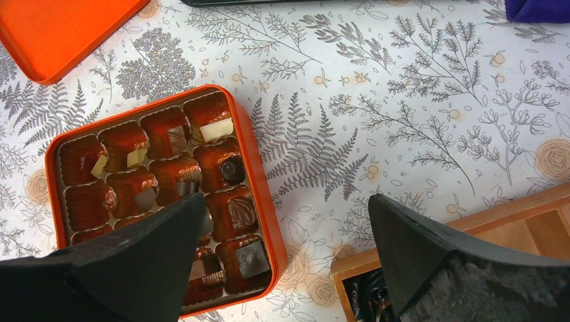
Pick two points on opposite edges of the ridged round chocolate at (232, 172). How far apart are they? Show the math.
Real size ≈ 2.6 cm
Edges: (229, 158), (236, 184)
Size in the image = √((236 − 229)² + (184 − 158)²) = 27 px
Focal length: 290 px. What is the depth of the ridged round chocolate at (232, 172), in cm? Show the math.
Distance = focal length × real size ÷ size in the image = 290 × 2.6 ÷ 27 = 27.9 cm
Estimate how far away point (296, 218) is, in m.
0.284
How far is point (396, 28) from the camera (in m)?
0.297
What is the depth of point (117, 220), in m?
0.262
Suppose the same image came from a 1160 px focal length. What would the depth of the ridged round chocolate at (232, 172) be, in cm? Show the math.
Distance = focal length × real size ÷ size in the image = 1160 × 2.6 ÷ 27 = 111.7 cm
